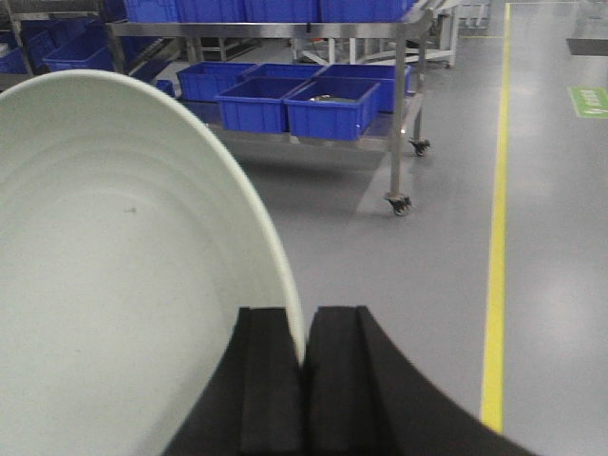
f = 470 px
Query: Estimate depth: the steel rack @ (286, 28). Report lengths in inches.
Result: 75.4
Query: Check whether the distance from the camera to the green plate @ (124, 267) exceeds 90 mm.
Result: yes
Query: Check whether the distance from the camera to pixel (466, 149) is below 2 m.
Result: no
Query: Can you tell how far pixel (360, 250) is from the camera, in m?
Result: 1.935
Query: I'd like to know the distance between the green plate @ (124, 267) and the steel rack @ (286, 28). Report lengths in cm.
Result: 190.3
